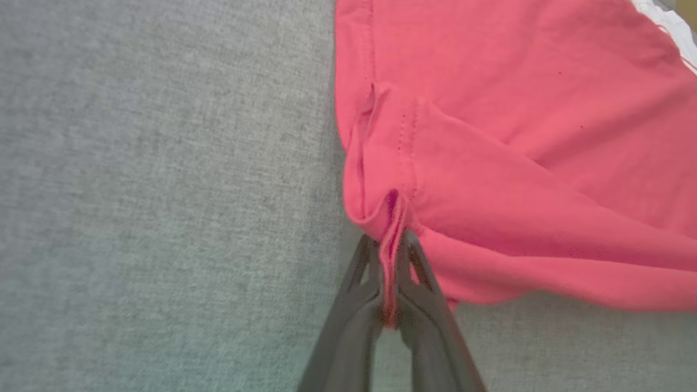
Prompt: Which one's nearer, the surface at x=198, y=233 or the surface at x=437, y=335?
Response: the surface at x=437, y=335

Prompt: What's the camera depth reading for the surface at x=446, y=383?
Response: 5.7 cm

Prompt: How far from the surface at x=198, y=233 is the surface at x=293, y=92?
Response: 6.0 cm

Prompt: What's the camera's distance to the surface at x=581, y=382?
Response: 14.4 cm

Prompt: distance from camera to the surface at x=174, y=57?
Response: 12.0 cm

Prompt: Find the real distance, not the image one, between the surface at x=446, y=383 and the surface at x=581, y=382.
Response: 13.8 cm

